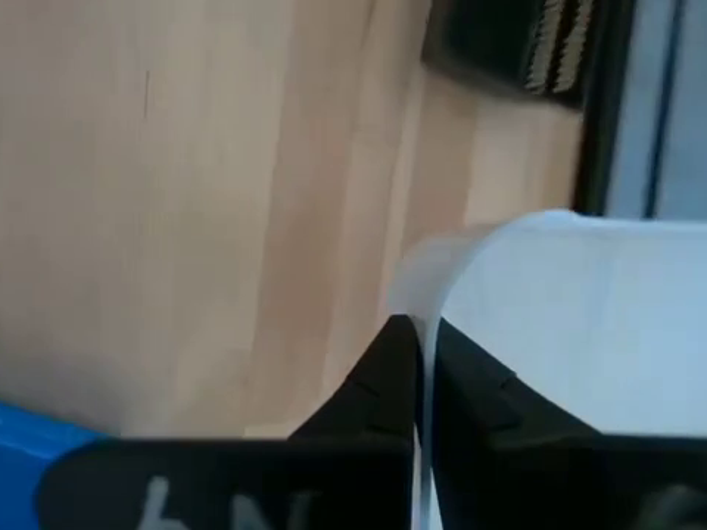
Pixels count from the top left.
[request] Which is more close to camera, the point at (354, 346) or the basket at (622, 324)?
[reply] the basket at (622, 324)
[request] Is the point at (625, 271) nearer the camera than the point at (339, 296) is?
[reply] yes
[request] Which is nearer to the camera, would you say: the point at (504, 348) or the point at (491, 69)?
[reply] the point at (504, 348)
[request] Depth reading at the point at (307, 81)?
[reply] about 28.0 cm
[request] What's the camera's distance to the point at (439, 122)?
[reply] about 32.0 cm
